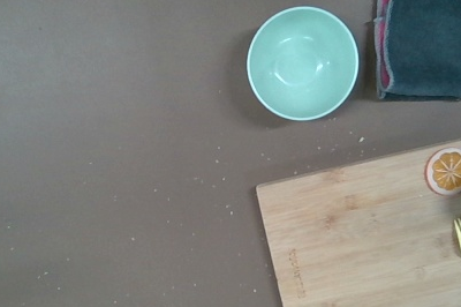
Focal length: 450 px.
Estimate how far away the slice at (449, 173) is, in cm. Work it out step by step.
Real span: about 5.7 cm
Endpoints: (449, 148), (449, 194)
Span in the image = 194 - 148 = 46 px
Depth = focal length * real span / span in the image = 450 * 5.7 / 46 = 55.8 cm
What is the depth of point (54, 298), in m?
0.592
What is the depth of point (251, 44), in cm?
47.8
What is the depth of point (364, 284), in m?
0.569
